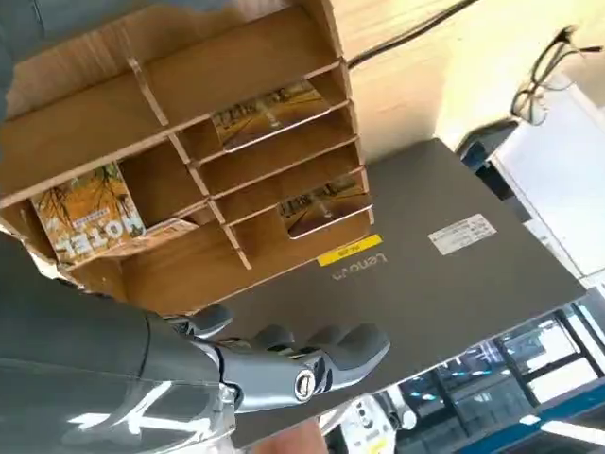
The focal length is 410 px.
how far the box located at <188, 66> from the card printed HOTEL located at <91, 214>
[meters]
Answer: Approx. 0.104 m.
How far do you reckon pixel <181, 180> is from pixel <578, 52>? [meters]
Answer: Approx. 0.494 m.
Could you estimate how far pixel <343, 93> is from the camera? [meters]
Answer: Approx. 0.240 m.
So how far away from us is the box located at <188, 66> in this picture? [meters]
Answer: Approx. 0.232 m.
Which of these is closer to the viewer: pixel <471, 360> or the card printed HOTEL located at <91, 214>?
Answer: The card printed HOTEL located at <91, 214>.
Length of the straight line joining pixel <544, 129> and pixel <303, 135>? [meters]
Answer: Approx. 0.464 m.
